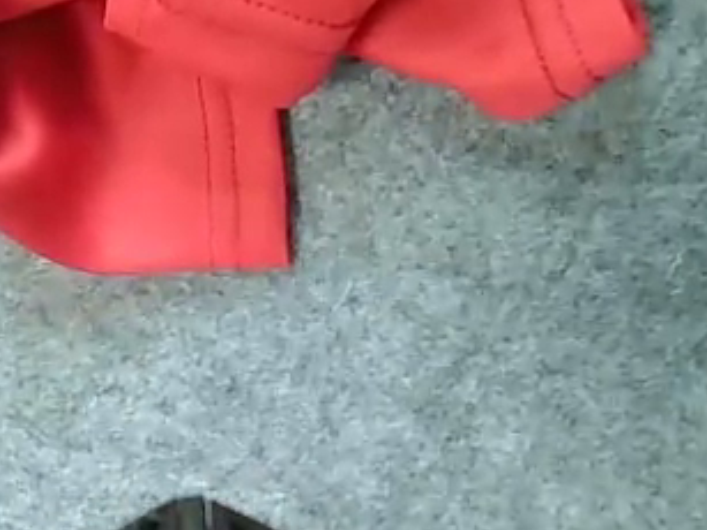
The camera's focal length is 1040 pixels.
am i right that the spot at column 164, row 173 is further from camera than the spot at column 229, row 5 Answer: Yes
Guess how far the spot at column 408, row 236 is from the lens. Roughly is fine. Answer: 235mm
At what distance from the camera does the spot at column 401, row 97 appear? Roughly is fine. Answer: 234mm
